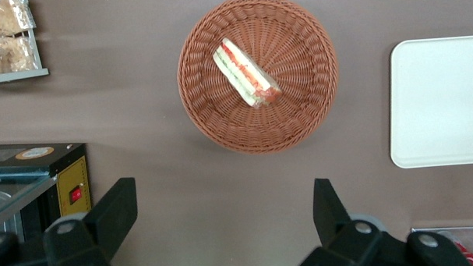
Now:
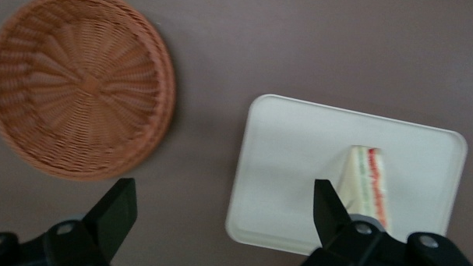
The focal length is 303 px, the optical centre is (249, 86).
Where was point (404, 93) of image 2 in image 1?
out of view
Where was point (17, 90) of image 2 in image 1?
[200, 95]
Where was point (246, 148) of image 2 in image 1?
[393, 91]
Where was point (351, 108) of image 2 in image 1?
out of view
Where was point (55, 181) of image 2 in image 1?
[243, 160]
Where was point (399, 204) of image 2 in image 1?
out of view
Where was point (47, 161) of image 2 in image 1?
[244, 144]
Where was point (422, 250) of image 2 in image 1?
on the gripper
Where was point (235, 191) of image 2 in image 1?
[392, 128]
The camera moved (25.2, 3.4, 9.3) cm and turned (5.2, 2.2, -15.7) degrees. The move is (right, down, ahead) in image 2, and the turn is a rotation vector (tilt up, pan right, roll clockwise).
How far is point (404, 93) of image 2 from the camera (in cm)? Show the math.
In image 1: out of view, so can't triangulate
Estimated depth: about 51.6 cm
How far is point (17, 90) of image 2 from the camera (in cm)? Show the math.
In image 1: (200, 95)
Lens distortion: small
Corrected for the turn = (200, 95) rotated by (-5.2, -2.2, 15.7) degrees = (183, 107)
Shift in x = 183 - 17 = 166 px
Pixels from centre = 183 - 249 = -66 px
Depth = (focal length * move right - pixels from centre * move ahead) / shift = (303 * 25.2 - (-66) * 9.3) / 166 = (7635.6 - (-613.8)) / 166 = 8249.4 / 166 = 49.7 cm
